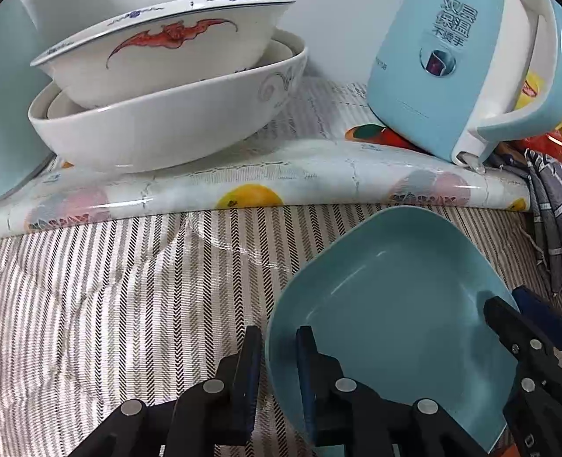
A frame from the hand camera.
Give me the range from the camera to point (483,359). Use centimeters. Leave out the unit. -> 11.7
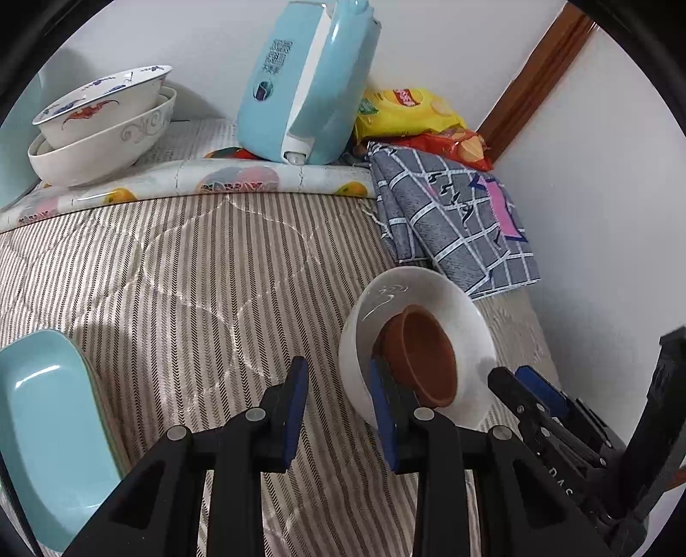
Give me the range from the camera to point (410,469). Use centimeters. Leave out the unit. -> 6.3
